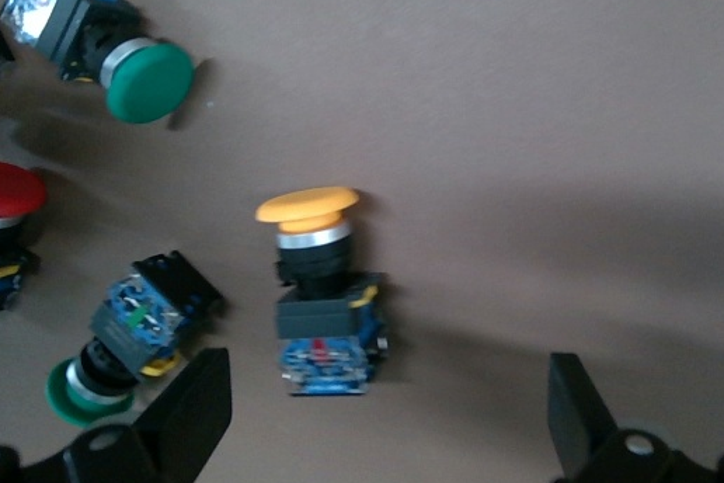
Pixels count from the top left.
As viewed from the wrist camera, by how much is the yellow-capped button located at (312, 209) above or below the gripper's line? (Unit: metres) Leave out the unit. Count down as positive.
-0.039
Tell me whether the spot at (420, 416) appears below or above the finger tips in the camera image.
below
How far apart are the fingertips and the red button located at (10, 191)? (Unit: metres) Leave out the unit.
0.201
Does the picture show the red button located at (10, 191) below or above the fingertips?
above
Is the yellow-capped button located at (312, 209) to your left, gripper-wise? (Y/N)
Y
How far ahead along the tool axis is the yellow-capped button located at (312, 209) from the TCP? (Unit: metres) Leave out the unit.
0.045
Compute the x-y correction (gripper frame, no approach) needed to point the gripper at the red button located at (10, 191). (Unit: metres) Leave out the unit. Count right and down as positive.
-0.178, -0.039
